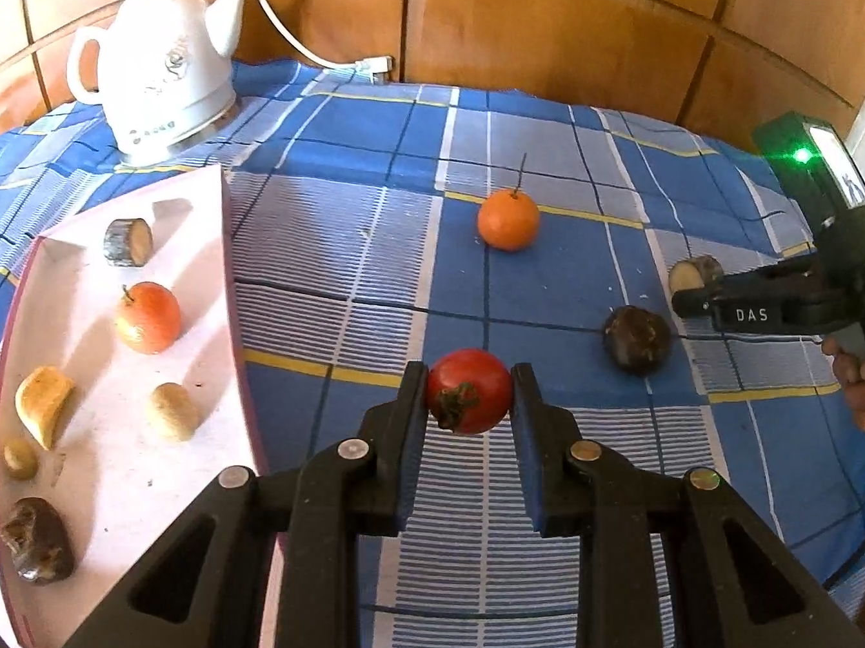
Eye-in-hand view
Q1. Which would a lidar pulse from the camera bounce back from sooner: the tomato seen at (467,383) or the orange seen at (507,220)?
A1. the tomato

Q2. Moving the orange seen at (507,220) and the tomato seen at (467,383) only sideways so that one eclipses the other as seen from the camera, which does the eclipsing, the tomato seen at (467,383) or the orange seen at (507,220)?
A2. the tomato

